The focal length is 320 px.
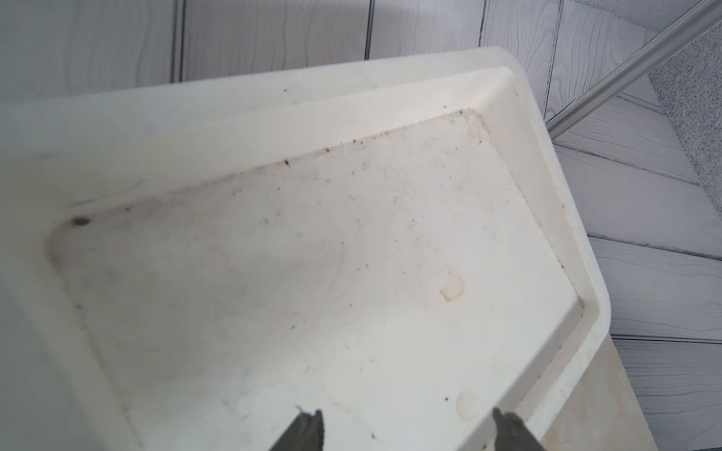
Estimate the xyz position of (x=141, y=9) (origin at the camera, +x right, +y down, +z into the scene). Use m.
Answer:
(-0.158, -0.147, 0.260)

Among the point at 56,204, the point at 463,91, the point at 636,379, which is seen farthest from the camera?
the point at 636,379

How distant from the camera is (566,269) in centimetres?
20.7

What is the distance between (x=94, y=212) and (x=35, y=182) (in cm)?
1.8

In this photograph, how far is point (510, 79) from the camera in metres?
0.205

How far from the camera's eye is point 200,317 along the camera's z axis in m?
0.128

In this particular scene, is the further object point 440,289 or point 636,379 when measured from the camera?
point 636,379

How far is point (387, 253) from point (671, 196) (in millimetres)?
615

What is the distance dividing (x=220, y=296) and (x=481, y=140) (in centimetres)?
18.3

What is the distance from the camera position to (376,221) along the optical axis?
167 mm

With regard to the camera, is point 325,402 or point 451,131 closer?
point 325,402

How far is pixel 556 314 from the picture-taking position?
19.3cm

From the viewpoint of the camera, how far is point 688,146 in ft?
1.539

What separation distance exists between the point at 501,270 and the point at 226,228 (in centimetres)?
15.3

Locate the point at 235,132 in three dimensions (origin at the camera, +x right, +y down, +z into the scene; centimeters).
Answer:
(-4.7, -3.3, 13.0)

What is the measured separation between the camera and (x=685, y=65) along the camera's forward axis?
0.461 metres

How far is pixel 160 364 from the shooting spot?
0.392ft

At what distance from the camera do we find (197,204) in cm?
13.8

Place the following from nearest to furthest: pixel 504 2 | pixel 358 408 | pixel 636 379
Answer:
pixel 358 408, pixel 504 2, pixel 636 379

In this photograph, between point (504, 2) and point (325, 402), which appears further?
point (504, 2)

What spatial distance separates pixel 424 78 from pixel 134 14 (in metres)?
0.230

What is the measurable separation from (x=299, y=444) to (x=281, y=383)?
0.059 metres

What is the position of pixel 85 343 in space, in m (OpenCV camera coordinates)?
(-0.089, 0.036, 0.113)
